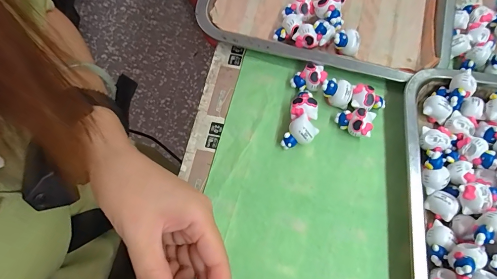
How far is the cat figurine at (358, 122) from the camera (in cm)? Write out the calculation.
Opposite edges: (334, 118), (375, 118)
Physical span ≈ 3.9 cm
Apparent span = 375 - 334 = 41 px
Focal length ≈ 310 px
Depth = focal length * physical span / apparent span = 310 * 3.9 / 41 = 29.5 cm
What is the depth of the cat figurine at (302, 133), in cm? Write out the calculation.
Opposite edges: (281, 146), (312, 122)
Physical span ≈ 3.6 cm
Apparent span = sqrt((312 - 281)^2 + (146 - 122)^2) = 39 px
Depth = focal length * physical span / apparent span = 310 * 3.6 / 39 = 28.6 cm
